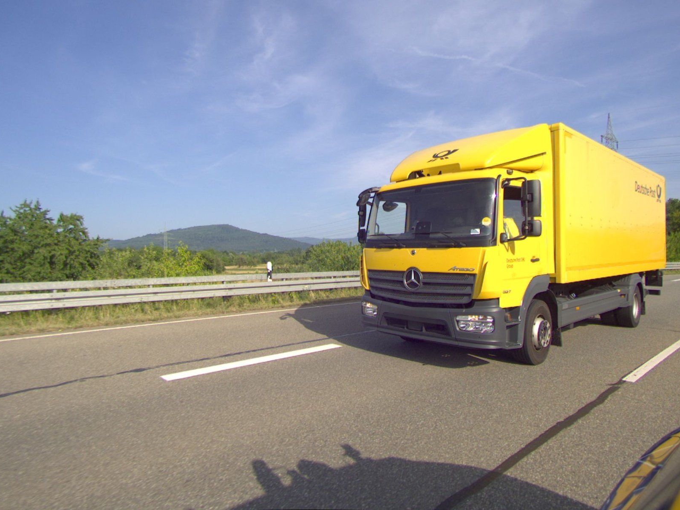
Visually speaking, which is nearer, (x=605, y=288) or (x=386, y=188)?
(x=386, y=188)

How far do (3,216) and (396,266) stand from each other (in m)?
40.6

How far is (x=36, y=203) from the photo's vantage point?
3720 centimetres

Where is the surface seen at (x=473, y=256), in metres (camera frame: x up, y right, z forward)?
(-0.02, 1.71, 5.55)

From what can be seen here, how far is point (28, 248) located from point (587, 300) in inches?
1773

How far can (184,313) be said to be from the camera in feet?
32.0

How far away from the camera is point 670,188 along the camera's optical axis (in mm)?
11302

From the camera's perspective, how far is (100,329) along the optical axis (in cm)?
793

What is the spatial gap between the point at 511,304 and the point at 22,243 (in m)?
42.0

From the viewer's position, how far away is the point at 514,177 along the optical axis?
5.62 metres

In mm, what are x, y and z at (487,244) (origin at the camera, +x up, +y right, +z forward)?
(127, 1837, 5413)

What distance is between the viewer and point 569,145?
6589 mm

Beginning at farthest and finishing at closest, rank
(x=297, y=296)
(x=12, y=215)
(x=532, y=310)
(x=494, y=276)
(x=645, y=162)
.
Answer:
(x=12, y=215), (x=297, y=296), (x=645, y=162), (x=532, y=310), (x=494, y=276)

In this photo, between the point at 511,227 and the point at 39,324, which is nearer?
the point at 511,227

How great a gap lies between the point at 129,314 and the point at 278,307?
3761 mm

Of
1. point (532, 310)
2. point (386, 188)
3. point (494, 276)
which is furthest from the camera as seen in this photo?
point (386, 188)

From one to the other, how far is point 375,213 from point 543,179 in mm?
2769

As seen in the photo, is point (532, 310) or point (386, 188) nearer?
point (532, 310)

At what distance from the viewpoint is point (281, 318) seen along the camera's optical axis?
943 centimetres

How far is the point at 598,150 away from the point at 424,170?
3052 millimetres

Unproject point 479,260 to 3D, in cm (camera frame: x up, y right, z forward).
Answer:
(-7, 177, 550)

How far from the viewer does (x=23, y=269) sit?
3375 centimetres

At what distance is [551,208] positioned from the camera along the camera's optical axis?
20.4 feet
